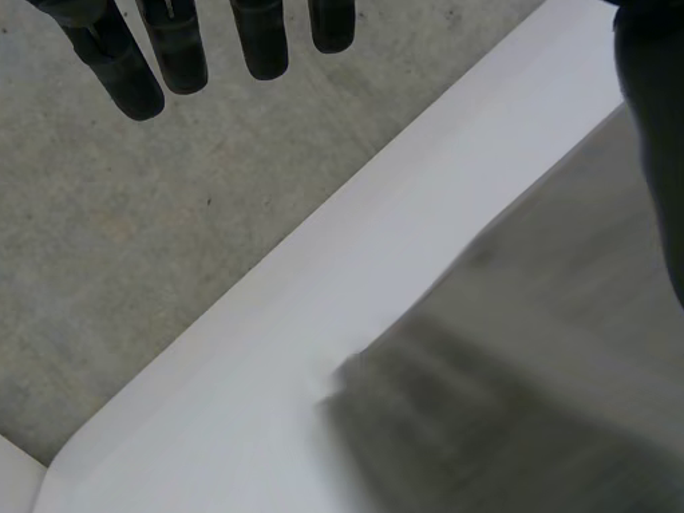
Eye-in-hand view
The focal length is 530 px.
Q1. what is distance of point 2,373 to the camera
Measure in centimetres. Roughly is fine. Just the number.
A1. 61

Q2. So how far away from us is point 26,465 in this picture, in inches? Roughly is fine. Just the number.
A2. 23

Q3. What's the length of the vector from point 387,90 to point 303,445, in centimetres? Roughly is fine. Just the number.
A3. 53

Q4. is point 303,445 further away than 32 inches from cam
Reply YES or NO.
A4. NO

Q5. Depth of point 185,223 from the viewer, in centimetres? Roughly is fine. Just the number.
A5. 65

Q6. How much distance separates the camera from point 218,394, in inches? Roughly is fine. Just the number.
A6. 18

